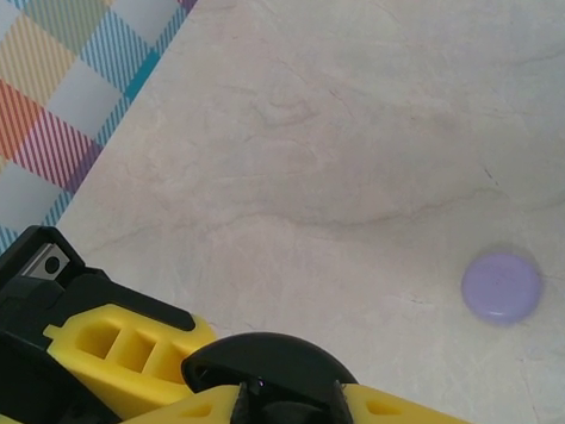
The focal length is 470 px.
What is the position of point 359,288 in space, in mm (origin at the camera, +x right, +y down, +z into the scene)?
(63, 63, 382)

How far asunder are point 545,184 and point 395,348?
0.539ft

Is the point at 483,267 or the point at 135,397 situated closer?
the point at 135,397

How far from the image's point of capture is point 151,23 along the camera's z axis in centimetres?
74.3

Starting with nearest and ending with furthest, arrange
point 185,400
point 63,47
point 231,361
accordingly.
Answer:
1. point 185,400
2. point 231,361
3. point 63,47

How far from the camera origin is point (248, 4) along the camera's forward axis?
64.1 cm

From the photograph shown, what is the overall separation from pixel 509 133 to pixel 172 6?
1.935 ft

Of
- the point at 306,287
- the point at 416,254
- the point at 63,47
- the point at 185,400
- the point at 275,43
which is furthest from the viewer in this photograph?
the point at 63,47

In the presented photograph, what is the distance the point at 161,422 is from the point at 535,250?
32.2 centimetres

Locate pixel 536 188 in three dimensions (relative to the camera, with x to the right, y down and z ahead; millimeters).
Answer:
(188, -17, 345)

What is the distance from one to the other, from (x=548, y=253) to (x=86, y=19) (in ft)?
2.130

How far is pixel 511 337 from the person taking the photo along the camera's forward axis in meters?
0.311

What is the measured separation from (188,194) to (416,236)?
0.892ft

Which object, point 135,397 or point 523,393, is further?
point 523,393

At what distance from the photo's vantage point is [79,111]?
2.290ft

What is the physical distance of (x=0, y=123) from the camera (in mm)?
623

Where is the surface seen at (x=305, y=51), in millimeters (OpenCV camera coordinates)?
(27, -182, 541)

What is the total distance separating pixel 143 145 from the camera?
2.056 feet

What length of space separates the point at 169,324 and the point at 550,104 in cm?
35.9

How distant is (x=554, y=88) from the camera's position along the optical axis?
372 millimetres

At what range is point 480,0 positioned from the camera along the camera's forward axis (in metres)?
0.446

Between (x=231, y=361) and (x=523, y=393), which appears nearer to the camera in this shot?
(x=231, y=361)

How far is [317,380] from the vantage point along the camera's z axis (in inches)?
3.82
